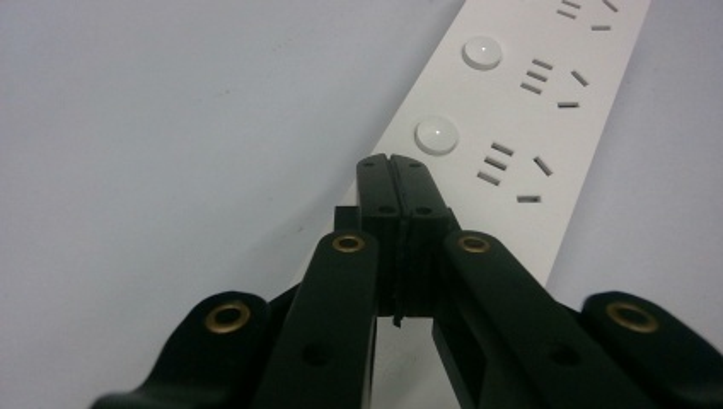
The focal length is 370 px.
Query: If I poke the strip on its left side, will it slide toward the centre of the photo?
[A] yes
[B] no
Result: B
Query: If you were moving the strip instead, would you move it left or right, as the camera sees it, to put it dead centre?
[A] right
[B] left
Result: B
